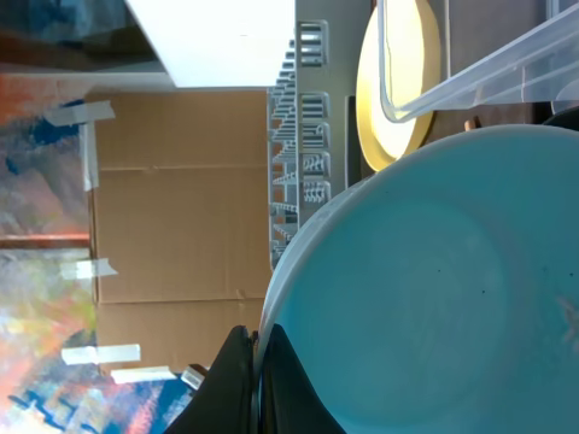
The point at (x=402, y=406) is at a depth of 5.7 inches.
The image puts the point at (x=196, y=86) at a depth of 41.5 inches.
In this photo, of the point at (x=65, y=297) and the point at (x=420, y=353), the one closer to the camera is the point at (x=420, y=353).
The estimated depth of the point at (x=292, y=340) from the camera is 4.8 inches.
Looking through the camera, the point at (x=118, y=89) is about 40.9 inches away.
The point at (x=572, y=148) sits 4.2 inches from the camera.
